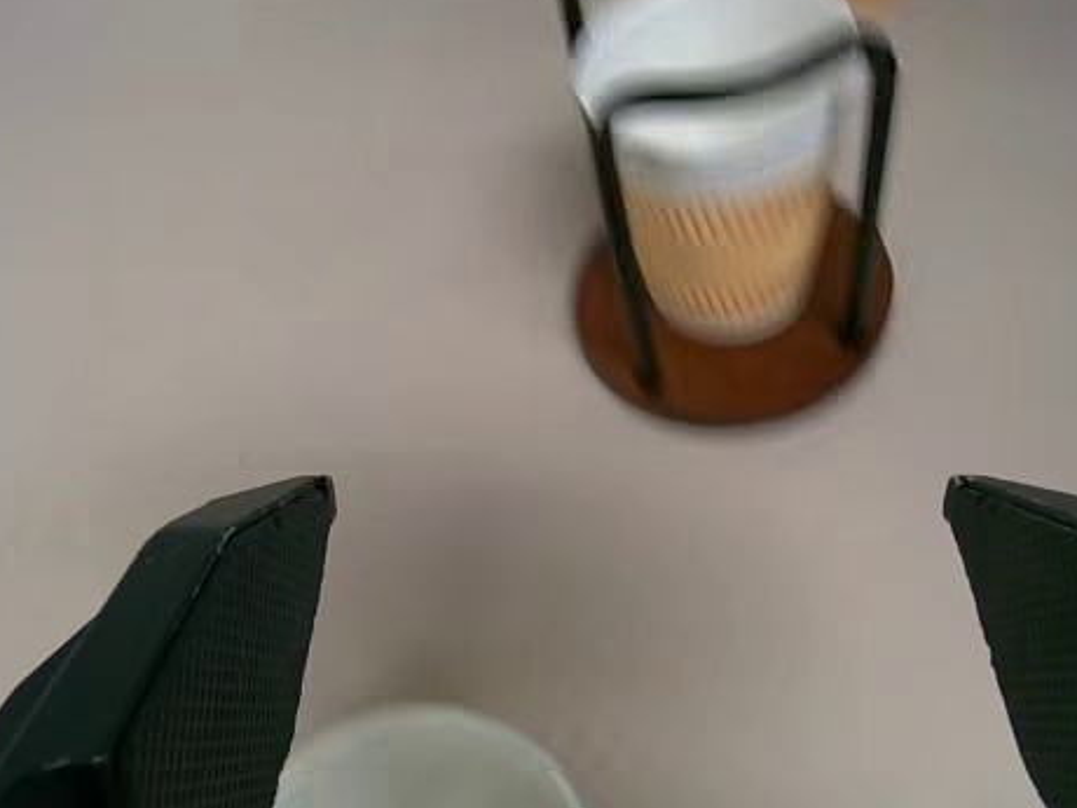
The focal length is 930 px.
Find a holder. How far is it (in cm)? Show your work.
Position in the image: (853, 291)
Opposite edges: (604, 218), (876, 224)
Size in pixels = sqrt((876 - 604)**2 + (224 - 218)**2) = 272 px
Real size ~ 8.0 cm
Depth = focal length * real size / size in pixels = 930 * 8.0 / 272 = 27.4 cm
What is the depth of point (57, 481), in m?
0.337
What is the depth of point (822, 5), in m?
0.229
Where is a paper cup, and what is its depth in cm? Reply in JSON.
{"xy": [722, 176], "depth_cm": 23.0}
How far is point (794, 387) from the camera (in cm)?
28.4
